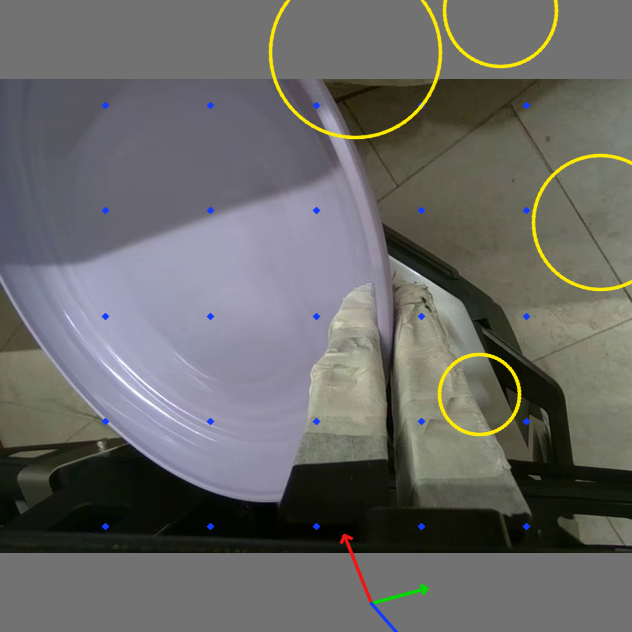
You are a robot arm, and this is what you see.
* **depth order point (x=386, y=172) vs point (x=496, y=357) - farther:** point (x=386, y=172)
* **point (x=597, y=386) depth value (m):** 0.581
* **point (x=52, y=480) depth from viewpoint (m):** 0.412
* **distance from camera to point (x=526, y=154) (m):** 0.542
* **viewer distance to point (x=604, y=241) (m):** 0.527
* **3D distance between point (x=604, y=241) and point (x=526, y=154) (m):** 0.156
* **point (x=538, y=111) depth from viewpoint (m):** 0.522
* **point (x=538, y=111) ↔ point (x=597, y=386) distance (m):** 0.393
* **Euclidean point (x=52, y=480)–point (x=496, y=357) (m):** 0.447
